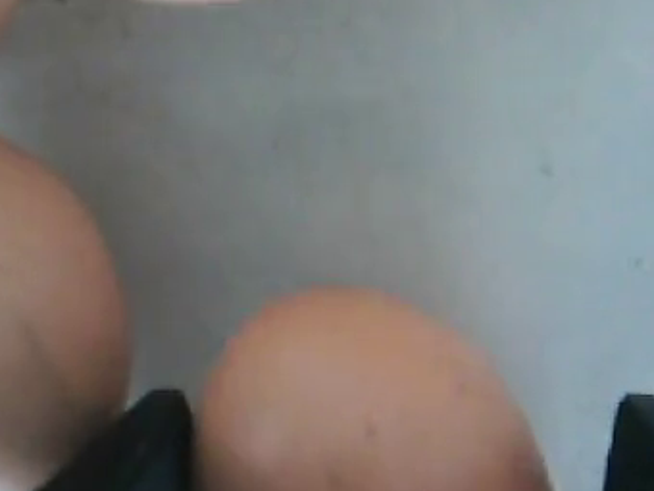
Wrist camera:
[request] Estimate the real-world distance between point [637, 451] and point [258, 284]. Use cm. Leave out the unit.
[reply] 6
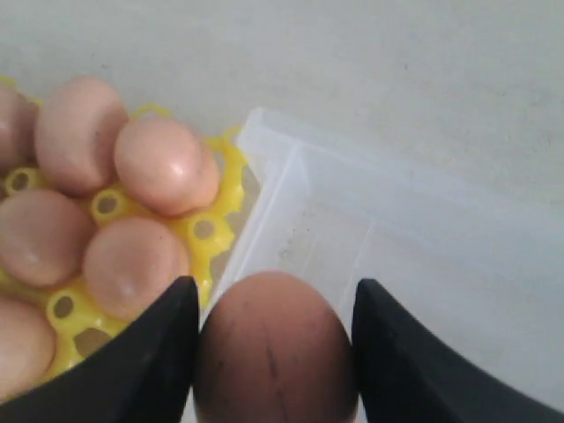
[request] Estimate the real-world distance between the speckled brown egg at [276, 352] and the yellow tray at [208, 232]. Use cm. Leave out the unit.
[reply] 10
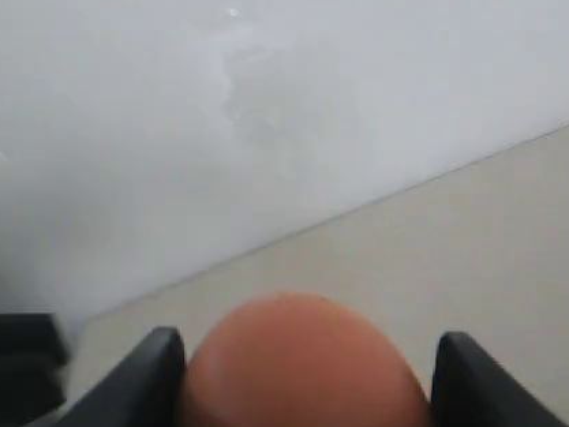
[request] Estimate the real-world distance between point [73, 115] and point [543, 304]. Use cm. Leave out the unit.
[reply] 42
